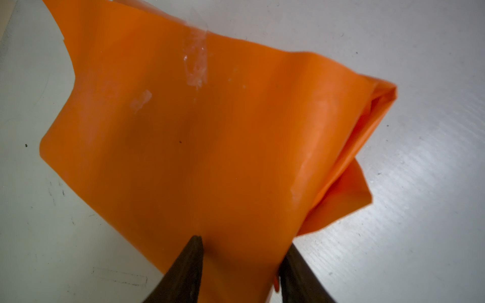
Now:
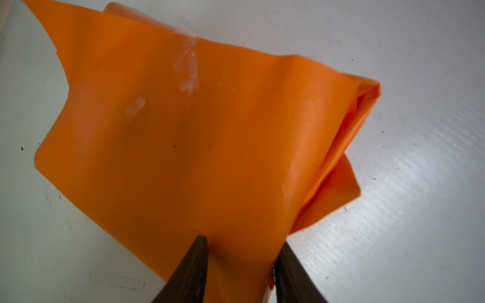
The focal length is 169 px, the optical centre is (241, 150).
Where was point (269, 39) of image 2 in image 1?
[272, 32]
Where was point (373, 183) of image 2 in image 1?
[378, 177]
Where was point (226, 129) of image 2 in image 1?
[229, 120]
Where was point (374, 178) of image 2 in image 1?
[379, 173]
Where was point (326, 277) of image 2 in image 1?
[330, 273]
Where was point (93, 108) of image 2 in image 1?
[95, 102]
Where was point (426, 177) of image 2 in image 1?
[432, 171]
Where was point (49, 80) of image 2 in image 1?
[52, 77]
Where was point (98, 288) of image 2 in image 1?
[101, 283]
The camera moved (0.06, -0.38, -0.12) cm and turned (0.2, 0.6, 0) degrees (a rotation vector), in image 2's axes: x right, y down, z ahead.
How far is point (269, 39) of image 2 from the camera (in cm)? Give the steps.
Same point in image 1: (272, 32)
Lens distortion: small, but non-square pixels can throw off triangulation
Estimated depth: about 16.1 cm
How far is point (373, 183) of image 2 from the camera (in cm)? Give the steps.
Same point in image 1: (378, 177)
Lens distortion: small
With the camera's turn undone = (378, 177) rotated by (-0.2, -0.6, 0) degrees = (375, 177)
Parallax in y = 177 - 183 = -6 px, too small to triangulate
Estimated depth: about 13.8 cm
